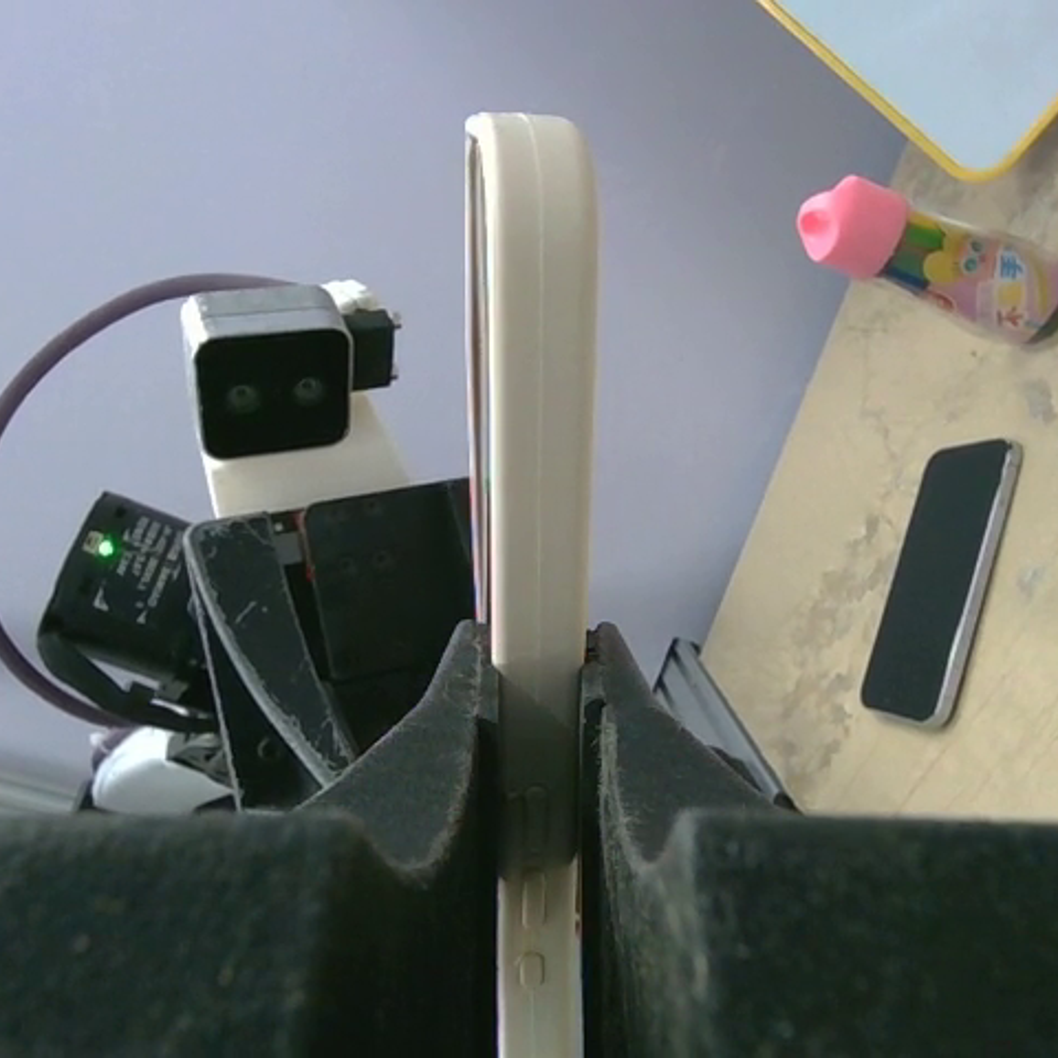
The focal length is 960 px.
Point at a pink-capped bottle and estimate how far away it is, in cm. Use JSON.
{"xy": [973, 270], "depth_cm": 44.5}
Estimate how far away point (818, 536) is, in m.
0.640
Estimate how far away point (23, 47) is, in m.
0.653
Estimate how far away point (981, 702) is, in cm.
43.2
